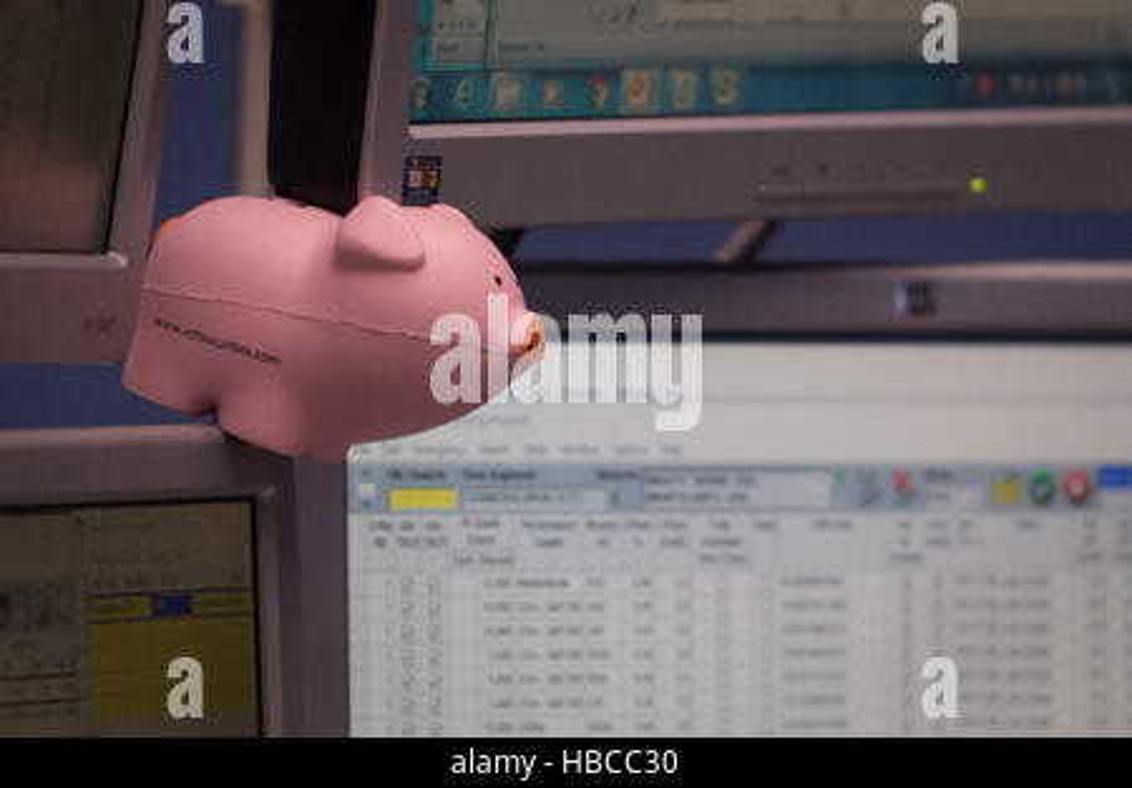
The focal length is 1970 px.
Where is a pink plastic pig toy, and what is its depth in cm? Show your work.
Pixel: (315, 318)
Edges: (134, 333), (532, 313)
Apparent size = √((532 − 134)² + (333 − 313)²) = 399 px
Physical size ≈ 10.0 cm
Depth = focal length × physical size / apparent size = 1970 × 10.0 / 399 = 49.4 cm
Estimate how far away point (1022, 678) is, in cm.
59.3
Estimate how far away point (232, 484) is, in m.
0.573
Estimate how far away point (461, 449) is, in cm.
58.7
